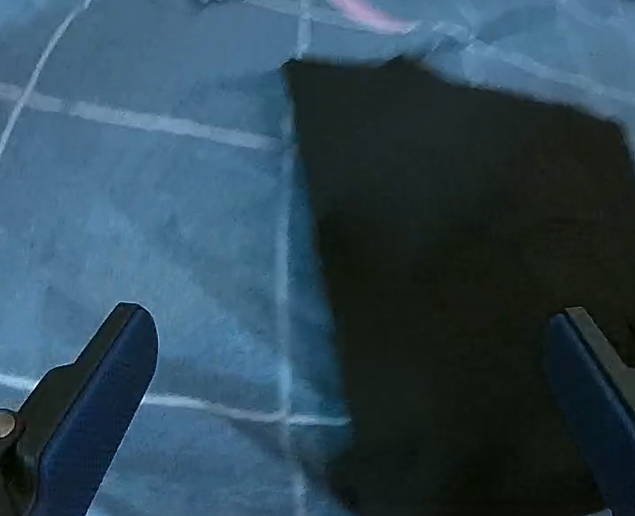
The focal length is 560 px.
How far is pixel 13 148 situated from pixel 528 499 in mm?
245

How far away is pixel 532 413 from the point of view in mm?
206

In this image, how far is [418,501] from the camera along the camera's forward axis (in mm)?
181

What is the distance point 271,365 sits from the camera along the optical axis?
7.79 inches

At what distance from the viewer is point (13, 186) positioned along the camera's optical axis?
0.641 feet

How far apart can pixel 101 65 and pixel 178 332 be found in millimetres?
137

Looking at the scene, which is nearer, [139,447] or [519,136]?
[139,447]

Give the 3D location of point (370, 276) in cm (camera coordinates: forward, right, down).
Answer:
(22.4, 2.1, 0.8)

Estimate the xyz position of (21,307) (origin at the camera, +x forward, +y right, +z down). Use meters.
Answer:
(0.175, -0.103, 0.021)

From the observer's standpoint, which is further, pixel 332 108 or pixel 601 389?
pixel 332 108

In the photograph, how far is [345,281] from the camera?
22.2 centimetres

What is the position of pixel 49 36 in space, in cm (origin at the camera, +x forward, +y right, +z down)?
(23.7, -13.6, -10.4)

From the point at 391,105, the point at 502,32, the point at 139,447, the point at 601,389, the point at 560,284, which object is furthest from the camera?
the point at 502,32

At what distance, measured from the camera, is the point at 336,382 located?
0.666ft

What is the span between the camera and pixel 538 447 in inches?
7.79

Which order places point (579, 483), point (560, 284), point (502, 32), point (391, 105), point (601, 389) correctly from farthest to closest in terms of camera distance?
1. point (502, 32)
2. point (391, 105)
3. point (560, 284)
4. point (579, 483)
5. point (601, 389)

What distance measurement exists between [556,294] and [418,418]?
0.10 meters

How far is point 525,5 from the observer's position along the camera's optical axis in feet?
1.36

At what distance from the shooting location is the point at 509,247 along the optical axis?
0.811ft

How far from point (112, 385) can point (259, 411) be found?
0.10 metres

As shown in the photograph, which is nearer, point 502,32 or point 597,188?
point 597,188

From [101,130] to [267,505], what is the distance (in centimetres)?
16.4

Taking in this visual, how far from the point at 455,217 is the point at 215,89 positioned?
0.425 ft
